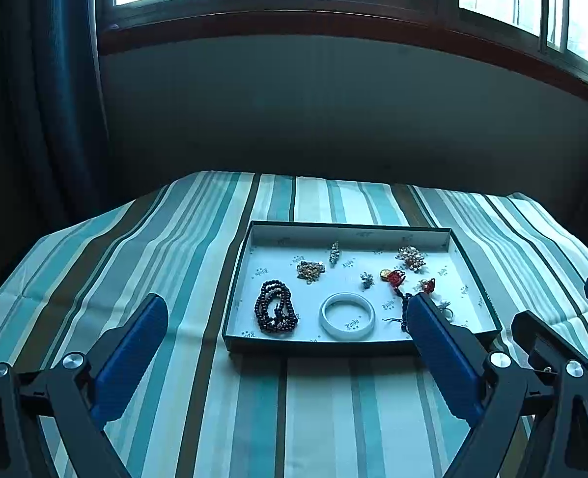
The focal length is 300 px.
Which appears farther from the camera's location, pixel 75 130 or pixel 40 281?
pixel 75 130

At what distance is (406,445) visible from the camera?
0.766 ft

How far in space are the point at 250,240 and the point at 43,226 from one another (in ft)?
2.54

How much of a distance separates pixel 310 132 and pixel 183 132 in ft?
1.29

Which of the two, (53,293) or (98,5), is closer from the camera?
(53,293)

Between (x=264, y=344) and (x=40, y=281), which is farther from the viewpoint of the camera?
(x=40, y=281)

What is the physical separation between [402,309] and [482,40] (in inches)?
32.45

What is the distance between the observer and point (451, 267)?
1.415ft

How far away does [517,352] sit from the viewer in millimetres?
299

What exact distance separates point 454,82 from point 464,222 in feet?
1.51

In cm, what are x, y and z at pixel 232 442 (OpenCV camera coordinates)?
(-5.7, 19.7, 23.8)

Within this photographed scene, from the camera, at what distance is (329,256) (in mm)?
454

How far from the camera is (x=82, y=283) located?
37.5cm

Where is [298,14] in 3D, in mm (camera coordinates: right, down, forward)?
(16, -582, 629)

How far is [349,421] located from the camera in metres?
0.26

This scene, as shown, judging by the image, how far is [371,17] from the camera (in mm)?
622

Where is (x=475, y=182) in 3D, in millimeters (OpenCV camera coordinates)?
(634, -187, 906)

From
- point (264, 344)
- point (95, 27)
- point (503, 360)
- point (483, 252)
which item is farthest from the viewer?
point (95, 27)

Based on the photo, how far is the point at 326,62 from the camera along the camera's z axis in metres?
0.71

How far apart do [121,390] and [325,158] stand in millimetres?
882

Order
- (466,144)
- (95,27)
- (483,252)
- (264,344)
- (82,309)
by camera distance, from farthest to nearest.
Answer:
1. (466,144)
2. (95,27)
3. (483,252)
4. (82,309)
5. (264,344)

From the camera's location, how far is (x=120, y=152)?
2.921ft

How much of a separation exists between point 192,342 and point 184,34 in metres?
0.79
